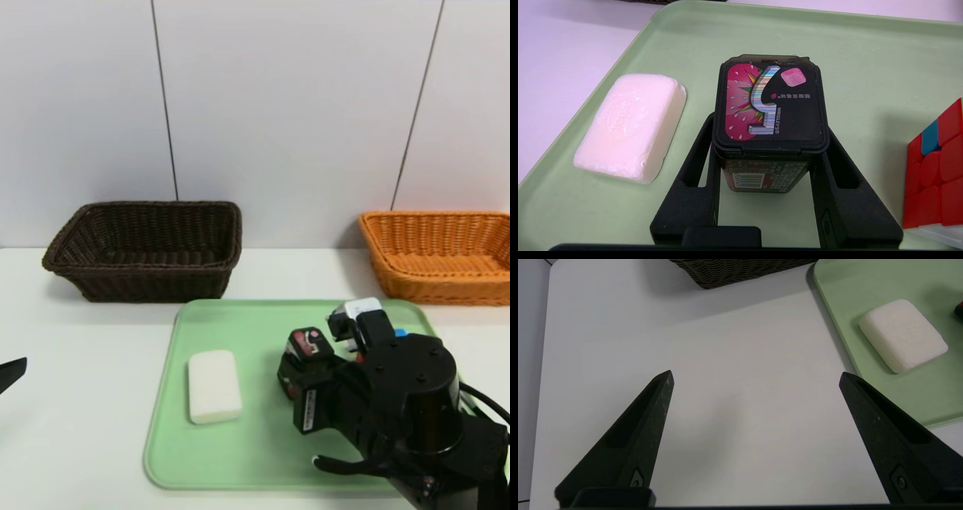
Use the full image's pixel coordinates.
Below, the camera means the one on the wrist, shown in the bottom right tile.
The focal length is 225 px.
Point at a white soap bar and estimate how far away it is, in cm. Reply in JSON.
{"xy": [902, 333], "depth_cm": 25.9}
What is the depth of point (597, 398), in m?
0.307
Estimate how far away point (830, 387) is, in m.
0.277
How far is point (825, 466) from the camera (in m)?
0.247
